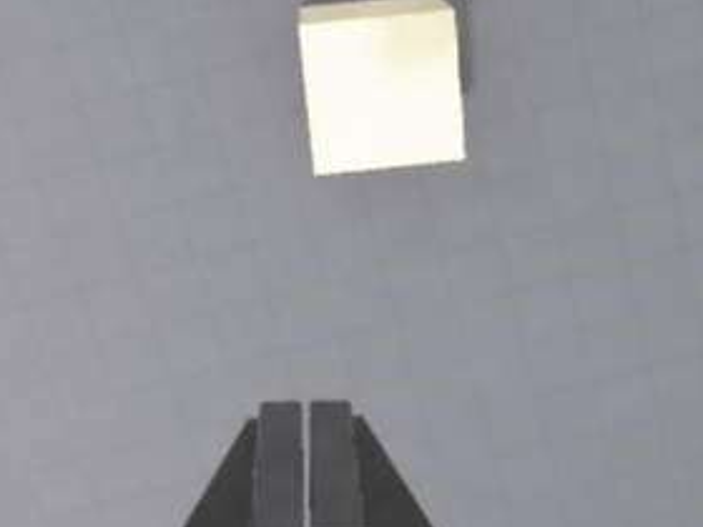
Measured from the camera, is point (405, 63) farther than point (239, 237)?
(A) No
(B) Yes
A
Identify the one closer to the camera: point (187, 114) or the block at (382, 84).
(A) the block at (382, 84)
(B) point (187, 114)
A
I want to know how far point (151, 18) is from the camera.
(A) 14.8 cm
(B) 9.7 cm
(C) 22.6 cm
C
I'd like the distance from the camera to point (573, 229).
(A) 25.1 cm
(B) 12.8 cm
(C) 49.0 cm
A
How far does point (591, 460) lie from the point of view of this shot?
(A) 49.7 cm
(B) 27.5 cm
B
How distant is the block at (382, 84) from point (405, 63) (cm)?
0.6 cm
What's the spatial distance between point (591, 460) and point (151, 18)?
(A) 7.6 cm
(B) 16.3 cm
B
